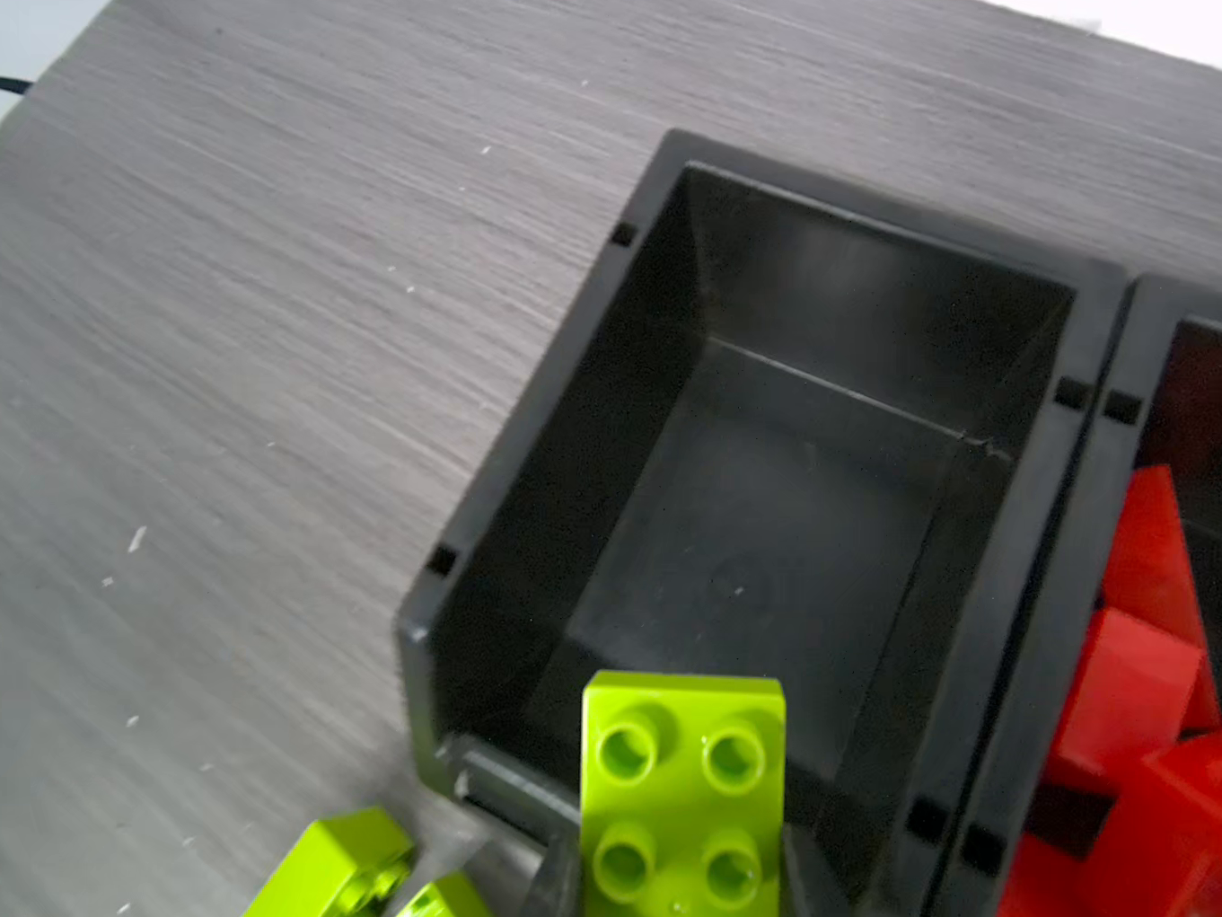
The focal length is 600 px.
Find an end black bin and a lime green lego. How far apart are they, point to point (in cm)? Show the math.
End black bin: at (764, 486), depth ≈ 21.3 cm
Lime green lego: at (681, 737), depth ≈ 8.8 cm
Gap across the image ≈ 4.8 cm
Depth gap = 21.3 − 8.8 = 12.5 cm
Distance = √(gap across the image² + depth gap²) = √(4.8² + 12.5²) = 13.4 cm
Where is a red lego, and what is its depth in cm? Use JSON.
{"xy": [1147, 576], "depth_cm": 15.5}
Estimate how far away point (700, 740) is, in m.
0.09
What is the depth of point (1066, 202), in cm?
24.0
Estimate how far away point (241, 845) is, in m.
0.21
